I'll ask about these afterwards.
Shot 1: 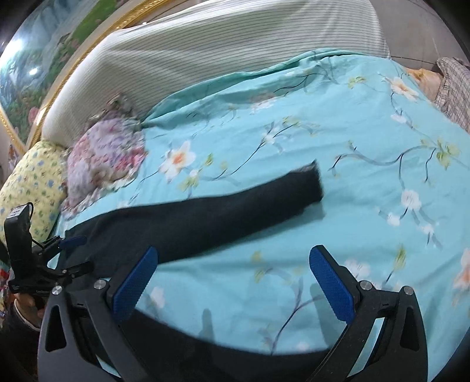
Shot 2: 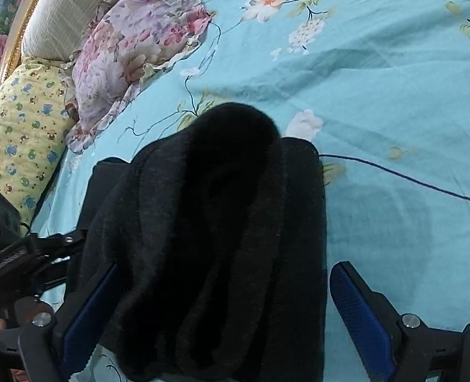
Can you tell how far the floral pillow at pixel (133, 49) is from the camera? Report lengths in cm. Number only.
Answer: 44.9
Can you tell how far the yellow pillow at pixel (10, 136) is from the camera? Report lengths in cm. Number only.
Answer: 53.0
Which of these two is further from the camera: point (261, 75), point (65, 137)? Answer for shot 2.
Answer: point (65, 137)
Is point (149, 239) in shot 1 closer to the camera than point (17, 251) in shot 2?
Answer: no
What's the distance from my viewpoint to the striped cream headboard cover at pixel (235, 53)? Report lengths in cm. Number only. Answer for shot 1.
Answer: 37.4
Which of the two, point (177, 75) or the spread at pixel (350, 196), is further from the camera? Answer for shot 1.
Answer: point (177, 75)
